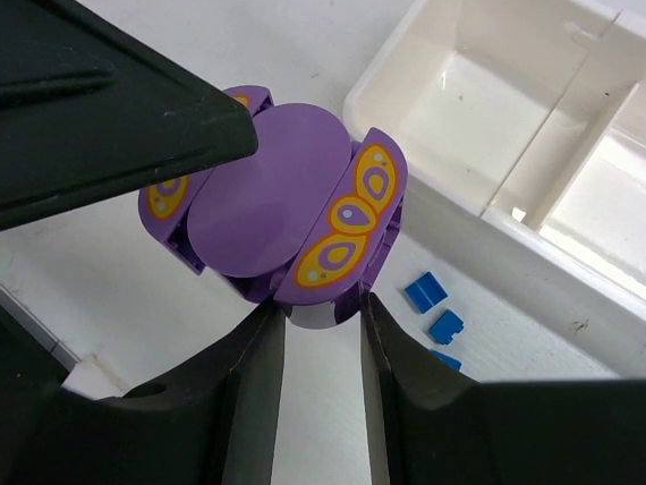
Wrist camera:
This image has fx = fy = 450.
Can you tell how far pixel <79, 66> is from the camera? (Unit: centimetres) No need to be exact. 9 centimetres.
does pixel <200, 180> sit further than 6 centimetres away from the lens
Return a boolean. True
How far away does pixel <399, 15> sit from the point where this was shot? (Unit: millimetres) 251 millimetres.
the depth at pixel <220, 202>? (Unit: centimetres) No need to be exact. 12 centimetres.
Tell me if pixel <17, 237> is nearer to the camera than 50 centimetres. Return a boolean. True
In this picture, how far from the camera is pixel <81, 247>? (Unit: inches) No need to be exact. 11 inches.
